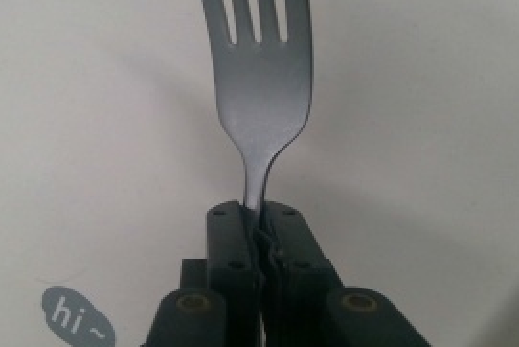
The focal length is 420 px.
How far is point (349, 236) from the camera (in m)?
0.13
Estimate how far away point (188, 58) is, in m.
0.14
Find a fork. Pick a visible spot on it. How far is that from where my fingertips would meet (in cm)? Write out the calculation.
Where the fingertips would meet: at (246, 235), depth ≈ 11.2 cm
Fork: at (263, 64), depth ≈ 9.2 cm
Ahead = object depth − fingertip depth = 9.2 − 11.2 = -2.0 cm
Right of the fingertips ≈ 0.2 cm
Down from the fingertips ≈ -3.9 cm
Total distance = √(ahead² + right² + down²) = √((-2.0)² + 0.2² + (-3.9)²) = 4.4 cm
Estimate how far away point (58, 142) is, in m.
0.15
